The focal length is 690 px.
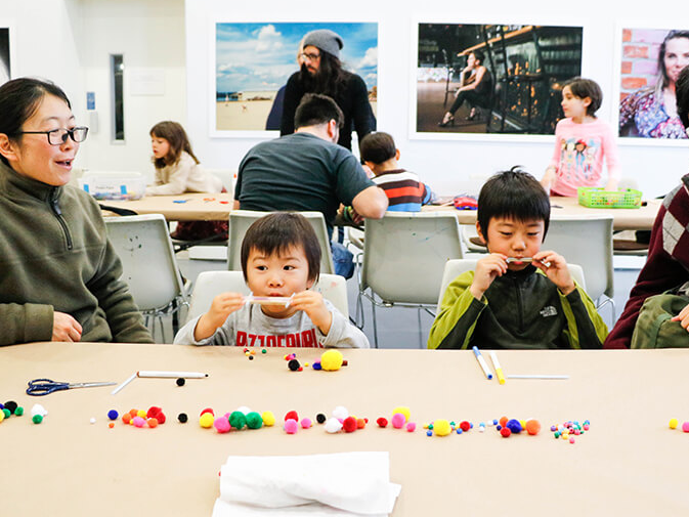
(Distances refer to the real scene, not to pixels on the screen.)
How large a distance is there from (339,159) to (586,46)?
4018 mm

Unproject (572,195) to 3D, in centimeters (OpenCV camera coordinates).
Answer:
(144, -40, 427)

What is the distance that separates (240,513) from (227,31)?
5.97 m

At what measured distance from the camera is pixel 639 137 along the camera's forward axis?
621 cm

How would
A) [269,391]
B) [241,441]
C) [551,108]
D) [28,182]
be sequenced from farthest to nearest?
[551,108] → [28,182] → [269,391] → [241,441]

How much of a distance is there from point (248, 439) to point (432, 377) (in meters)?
0.41

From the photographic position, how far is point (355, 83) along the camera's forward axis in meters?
4.33

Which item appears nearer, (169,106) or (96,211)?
(96,211)

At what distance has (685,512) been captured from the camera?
2.75ft

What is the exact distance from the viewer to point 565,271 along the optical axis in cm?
174

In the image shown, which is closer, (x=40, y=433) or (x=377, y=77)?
(x=40, y=433)

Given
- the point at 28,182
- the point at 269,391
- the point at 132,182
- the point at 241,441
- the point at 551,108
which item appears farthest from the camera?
the point at 551,108

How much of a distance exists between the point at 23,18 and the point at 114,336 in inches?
226

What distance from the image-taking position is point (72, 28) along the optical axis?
261 inches

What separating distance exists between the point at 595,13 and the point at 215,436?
606 cm

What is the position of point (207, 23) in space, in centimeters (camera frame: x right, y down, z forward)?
(-125, -215, 624)

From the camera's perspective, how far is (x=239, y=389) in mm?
1268

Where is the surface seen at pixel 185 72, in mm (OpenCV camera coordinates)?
(-1517, -1787, 6578)

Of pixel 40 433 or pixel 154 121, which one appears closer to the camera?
pixel 40 433

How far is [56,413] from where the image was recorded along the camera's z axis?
1.16m

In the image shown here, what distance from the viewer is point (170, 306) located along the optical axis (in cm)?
330

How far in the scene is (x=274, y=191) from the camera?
3122 millimetres

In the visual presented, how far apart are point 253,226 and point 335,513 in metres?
1.02
